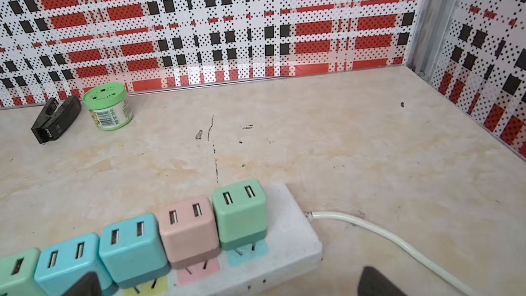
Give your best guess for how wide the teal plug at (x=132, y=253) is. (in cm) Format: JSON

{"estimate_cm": 4.0}

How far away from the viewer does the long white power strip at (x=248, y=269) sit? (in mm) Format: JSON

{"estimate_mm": 204}

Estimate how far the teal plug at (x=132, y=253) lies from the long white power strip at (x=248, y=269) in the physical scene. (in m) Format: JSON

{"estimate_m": 0.089}

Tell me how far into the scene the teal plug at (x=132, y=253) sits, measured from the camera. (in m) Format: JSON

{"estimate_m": 0.182}

